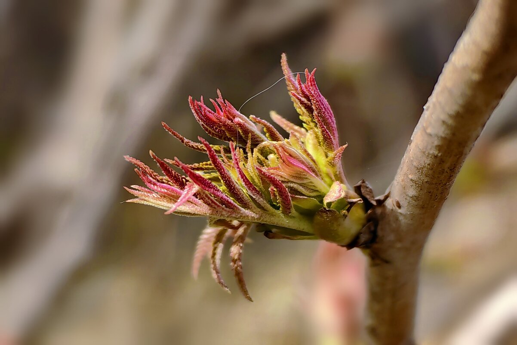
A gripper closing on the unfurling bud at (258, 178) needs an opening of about 42 mm.
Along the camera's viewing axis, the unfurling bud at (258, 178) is 94 mm out.
